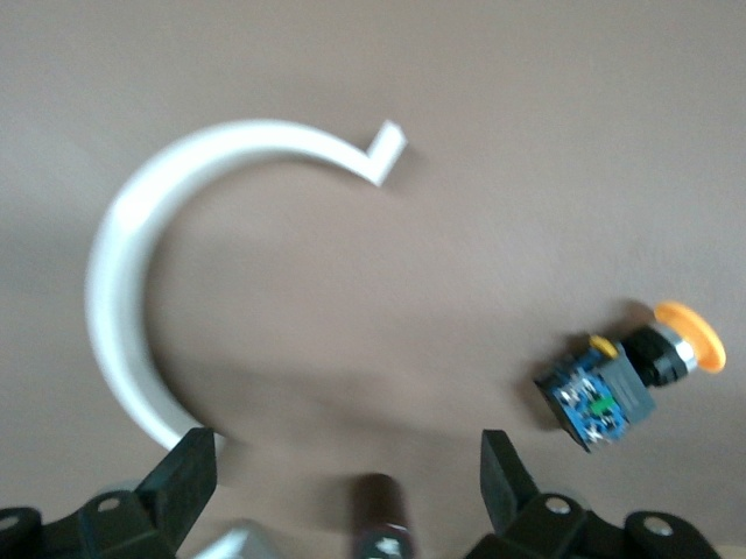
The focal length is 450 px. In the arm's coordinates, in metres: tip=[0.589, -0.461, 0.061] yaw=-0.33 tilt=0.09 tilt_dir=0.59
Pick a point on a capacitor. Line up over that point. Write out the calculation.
Capacitor: at (380, 518)
Spot straight below the gripper: (350, 405)
Offset right in the picture: about 0.012 m
Offset up in the picture: about -0.038 m
Picture right, in the arm's axes = (cos(yaw), sin(yaw)) = (cos(-0.33), sin(-0.33)) = (0.946, -0.324)
Picture up, in the arm's axes = (-sin(yaw), cos(yaw)) = (0.324, 0.946)
Move = offset right * picture right + offset up * picture up = 0.012 * (0.946, -0.324) + (-0.038) * (0.324, 0.946) = (-0.001, -0.040) m
New position = tip + move = (0.589, -0.461) + (-0.001, -0.040) = (0.588, -0.501) m
Distance to move = sqrt((-0.001)^2 + (-0.040)^2) = 0.040 m
Already lined up (within 0.02 m)? 0.040 >= 0.02, so no
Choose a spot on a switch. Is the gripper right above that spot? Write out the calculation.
Switch: at (617, 384)
Spot straight below the gripper: (350, 405)
Offset right in the picture: about 0.121 m
Offset up in the picture: about 0.014 m
Picture right, in the arm's axes = (cos(yaw), sin(yaw)) = (cos(-0.33), sin(-0.33)) = (0.946, -0.324)
Picture up, in the arm's axes = (-sin(yaw), cos(yaw)) = (0.324, 0.946)
Move = offset right * picture right + offset up * picture up = 0.121 * (0.946, -0.324) + 0.014 * (0.324, 0.946) = (0.119, -0.026) m
New position = tip + move = (0.589, -0.461) + (0.119, -0.026) = (0.708, -0.487) m
Distance to move = sqrt(0.119^2 + (-0.026)^2) = 0.122 m
Lined up (within 0.02 m)? 0.122 >= 0.02, so no
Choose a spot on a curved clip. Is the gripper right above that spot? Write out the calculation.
Curved clip: at (114, 291)
Spot straight below the gripper: (350, 405)
Offset right in the picture: about -0.104 m
Offset up in the picture: about 0.060 m
Picture right, in the arm's axes = (cos(yaw), sin(yaw)) = (cos(-0.33), sin(-0.33)) = (0.946, -0.324)
Picture up, in the arm's axes = (-sin(yaw), cos(yaw)) = (0.324, 0.946)
Move = offset right * picture right + offset up * picture up = -0.104 * (0.946, -0.324) + 0.060 * (0.324, 0.946) = (-0.079, 0.090) m
New position = tip + move = (0.589, -0.461) + (-0.079, 0.090) = (0.510, -0.371) m
Distance to move = sqrt((-0.079)^2 + 0.090^2) = 0.120 m
Lined up (within 0.02 m)? 0.120 >= 0.02, so no
